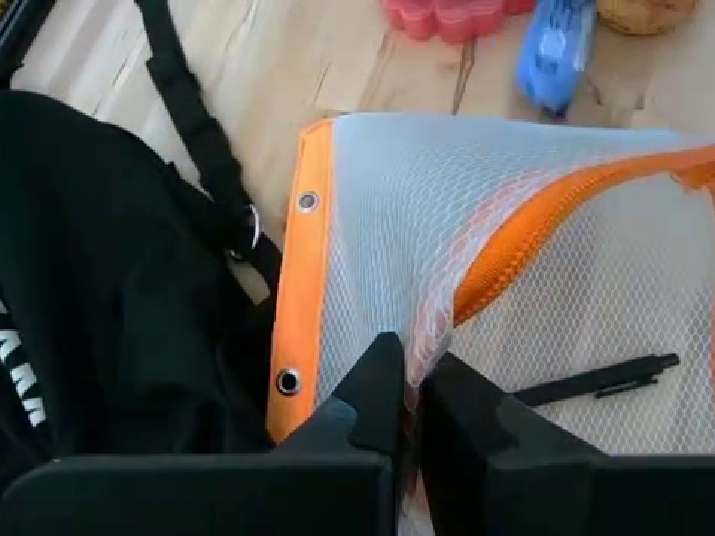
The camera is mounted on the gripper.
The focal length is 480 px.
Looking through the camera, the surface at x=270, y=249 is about 31.5 cm away.
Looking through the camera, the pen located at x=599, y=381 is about 24.1 cm away.
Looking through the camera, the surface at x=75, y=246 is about 28.4 cm away.
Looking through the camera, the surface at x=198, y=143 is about 35.3 cm away.
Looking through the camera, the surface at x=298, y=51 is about 37.1 cm away.
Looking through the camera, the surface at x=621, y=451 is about 22.9 cm away.
